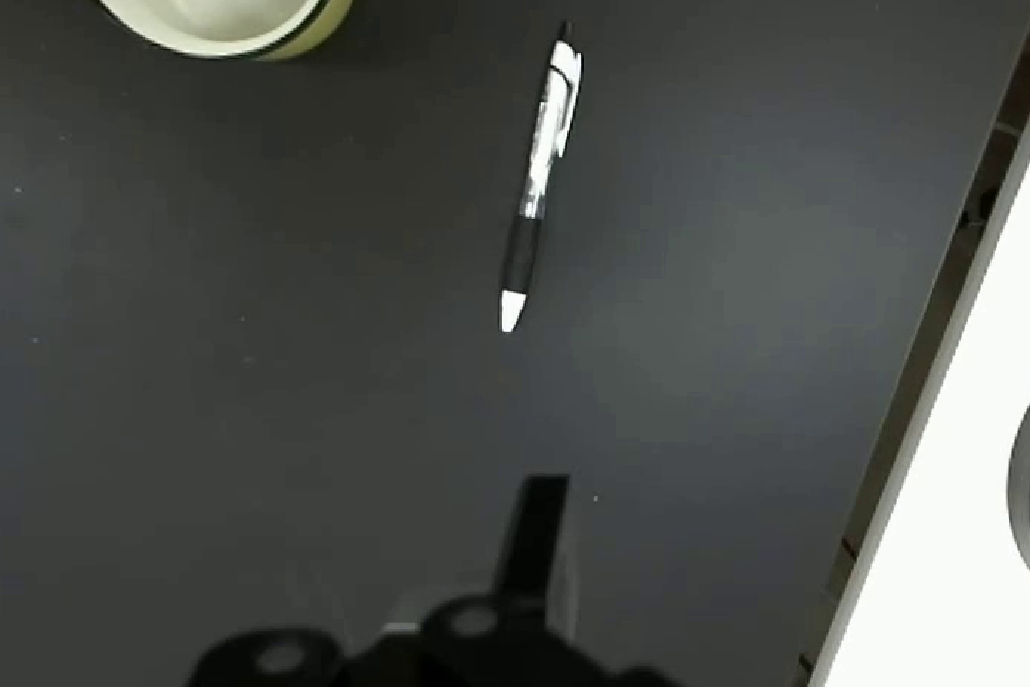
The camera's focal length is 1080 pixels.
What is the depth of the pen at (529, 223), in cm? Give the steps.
Real size ≈ 13.1 cm
Edge pixels: (505, 331), (570, 46)
Size in pixels = sqrt((570 - 505)^2 + (331 - 46)^2) = 292 px
Depth = focal length * real size / size in pixels = 1080 * 13.1 / 292 = 48.5 cm
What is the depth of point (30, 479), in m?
0.49
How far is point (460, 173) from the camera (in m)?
0.49
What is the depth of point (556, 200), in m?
0.50
